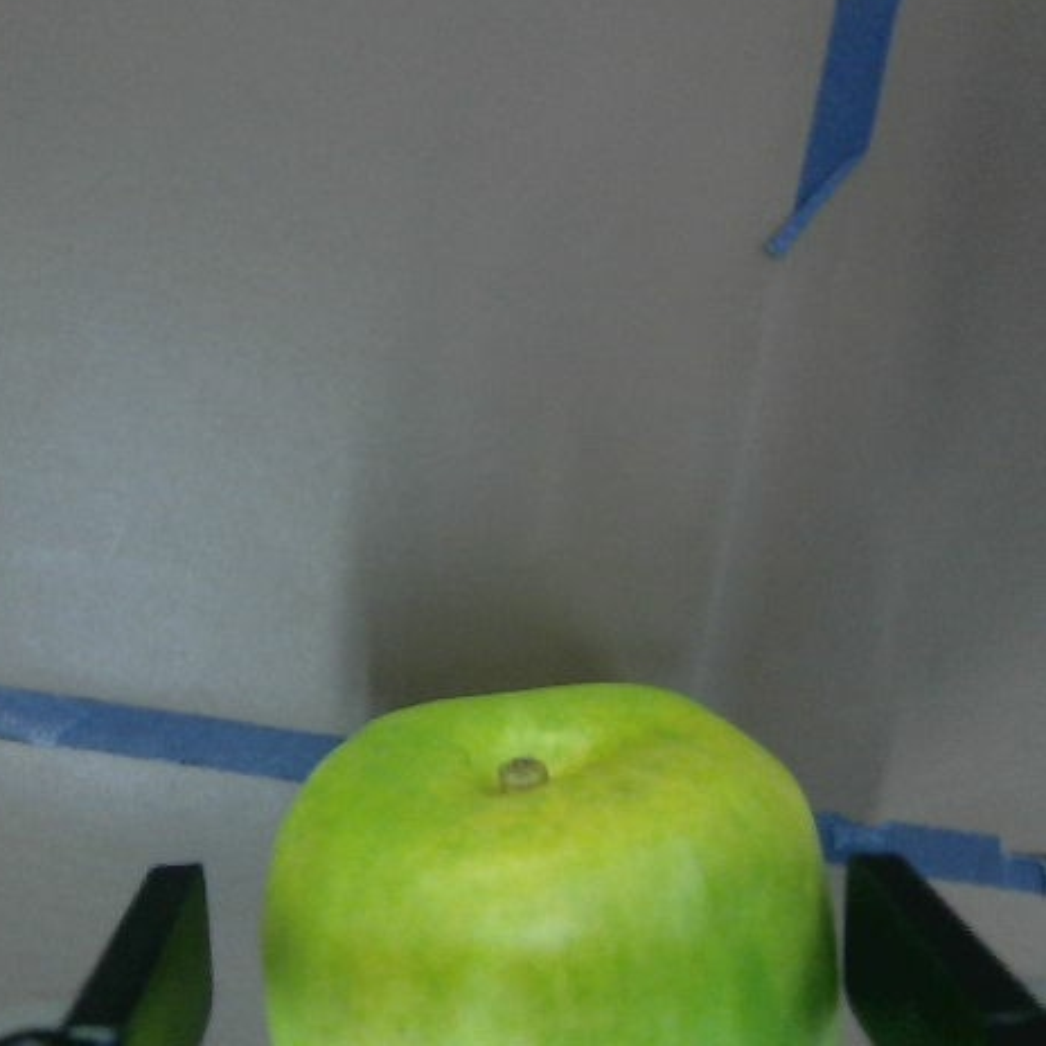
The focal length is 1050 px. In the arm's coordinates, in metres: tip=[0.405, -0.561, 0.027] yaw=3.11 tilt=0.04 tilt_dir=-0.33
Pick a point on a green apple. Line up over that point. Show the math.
Green apple: pixel (564, 864)
Spot straight below the gripper: (519, 882)
Offset right in the picture ~ 0.004 m
Offset up in the picture ~ 0.016 m
Picture right, in the arm's axes = (cos(yaw), sin(yaw)) = (cos(3.11), sin(3.11)) = (-1.000, 0.032)
Picture up, in the arm's axes = (-sin(yaw), cos(yaw)) = (-0.032, -1.000)
Move = offset right * picture right + offset up * picture up = 0.004 * (-1.000, 0.032) + 0.016 * (-0.032, -1.000) = (-0.005, -0.016) m
Target = tip + move = (0.405, -0.561) + (-0.005, -0.016) = (0.400, -0.577) m
Distance to move = sqrt((-0.005)**2 + (-0.016)**2) = 0.017 m
Lined up before moving (within 0.02 m)? 0.017 < 0.02, so yes
